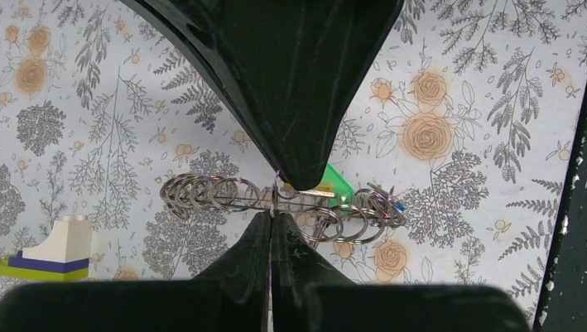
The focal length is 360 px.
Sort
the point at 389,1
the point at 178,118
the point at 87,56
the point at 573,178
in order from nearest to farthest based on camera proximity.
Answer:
the point at 389,1 < the point at 573,178 < the point at 178,118 < the point at 87,56

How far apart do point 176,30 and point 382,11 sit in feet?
0.21

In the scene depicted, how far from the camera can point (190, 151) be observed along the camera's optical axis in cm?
33.8

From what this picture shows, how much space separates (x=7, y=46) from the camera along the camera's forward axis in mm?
387

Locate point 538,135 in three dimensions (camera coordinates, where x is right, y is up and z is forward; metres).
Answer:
(0.195, 0.024, 0.289)

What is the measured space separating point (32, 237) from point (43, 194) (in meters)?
0.05

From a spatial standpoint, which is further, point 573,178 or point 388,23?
point 573,178

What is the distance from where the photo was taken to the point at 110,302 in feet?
0.10

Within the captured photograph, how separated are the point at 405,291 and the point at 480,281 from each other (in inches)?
11.82

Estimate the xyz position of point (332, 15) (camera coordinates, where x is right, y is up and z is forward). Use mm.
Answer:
(11, 44, 105)

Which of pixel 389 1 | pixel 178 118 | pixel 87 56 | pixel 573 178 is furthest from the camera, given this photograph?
pixel 87 56

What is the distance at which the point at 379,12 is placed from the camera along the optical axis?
114 mm

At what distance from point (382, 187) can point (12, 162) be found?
0.39 meters

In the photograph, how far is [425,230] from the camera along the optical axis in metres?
0.30

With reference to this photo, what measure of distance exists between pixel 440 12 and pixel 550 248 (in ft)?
0.70

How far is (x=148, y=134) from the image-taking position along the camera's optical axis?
348 mm

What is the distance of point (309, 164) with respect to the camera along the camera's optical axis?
136 mm

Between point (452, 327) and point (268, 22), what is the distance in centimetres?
9.1

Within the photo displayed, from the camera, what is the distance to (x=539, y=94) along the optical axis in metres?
0.29

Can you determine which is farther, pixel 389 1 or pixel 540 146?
pixel 540 146

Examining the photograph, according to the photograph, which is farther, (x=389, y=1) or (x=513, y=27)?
(x=513, y=27)

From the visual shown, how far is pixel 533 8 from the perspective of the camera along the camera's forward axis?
0.30 metres

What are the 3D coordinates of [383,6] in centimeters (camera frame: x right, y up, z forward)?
(2.8, 5.0, 11.3)
